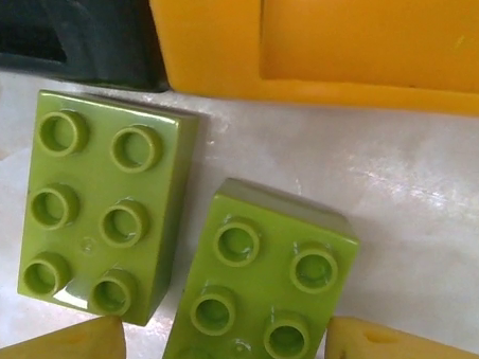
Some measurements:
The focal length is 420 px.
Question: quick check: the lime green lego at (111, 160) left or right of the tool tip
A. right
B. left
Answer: B

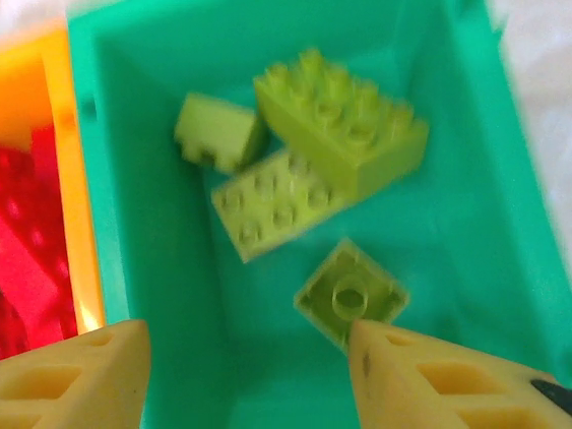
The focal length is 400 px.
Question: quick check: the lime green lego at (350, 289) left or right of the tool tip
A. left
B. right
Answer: B

